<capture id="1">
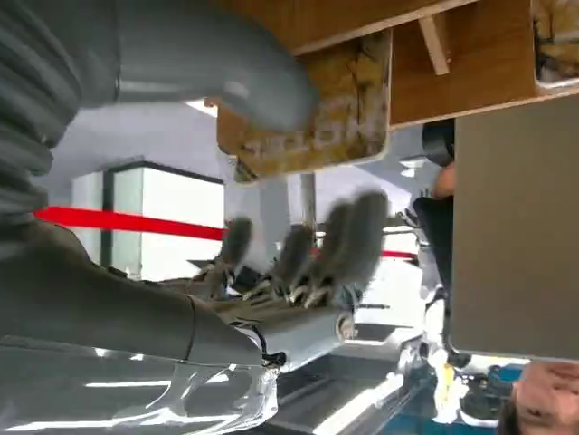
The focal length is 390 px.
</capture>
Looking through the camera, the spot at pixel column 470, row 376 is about 1.81 meters away.
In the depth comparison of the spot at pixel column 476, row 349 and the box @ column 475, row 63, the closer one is the box @ column 475, row 63.
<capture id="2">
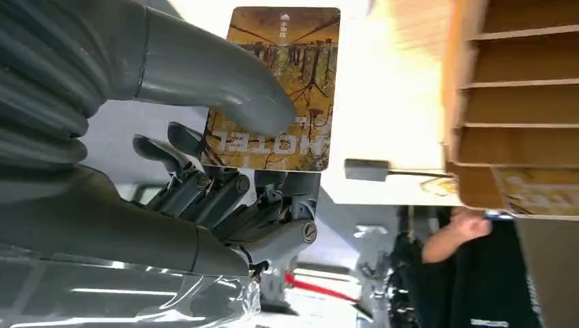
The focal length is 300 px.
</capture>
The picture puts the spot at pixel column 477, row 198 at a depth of 0.22 meters.
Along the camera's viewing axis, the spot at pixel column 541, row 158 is 0.19 meters out.
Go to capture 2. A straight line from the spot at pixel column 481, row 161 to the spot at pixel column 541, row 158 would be 0.03 meters long.
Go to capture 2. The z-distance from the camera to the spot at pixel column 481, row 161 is 0.20 meters.
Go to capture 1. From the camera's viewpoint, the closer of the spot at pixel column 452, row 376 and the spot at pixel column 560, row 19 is the spot at pixel column 560, row 19.
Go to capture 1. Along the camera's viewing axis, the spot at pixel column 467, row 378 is 1.82 meters out.
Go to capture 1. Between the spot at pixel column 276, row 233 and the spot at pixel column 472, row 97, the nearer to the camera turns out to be the spot at pixel column 472, row 97.
